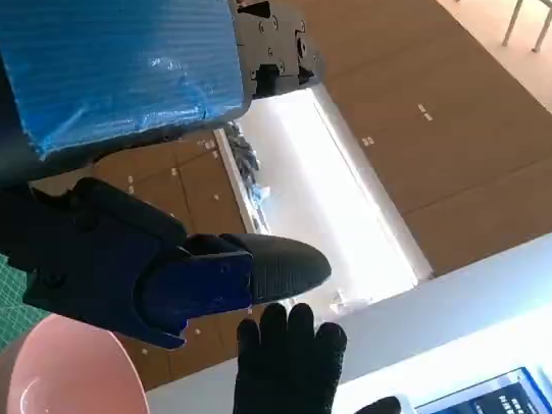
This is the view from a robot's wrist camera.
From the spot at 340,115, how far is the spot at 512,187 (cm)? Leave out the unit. 94.9
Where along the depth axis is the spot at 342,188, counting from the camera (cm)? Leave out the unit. 218.4
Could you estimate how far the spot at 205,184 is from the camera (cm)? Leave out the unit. 213.4
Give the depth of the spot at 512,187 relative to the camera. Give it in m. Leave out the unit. 1.810
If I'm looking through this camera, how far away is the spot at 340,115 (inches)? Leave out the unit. 91.0
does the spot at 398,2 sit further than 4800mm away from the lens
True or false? False.
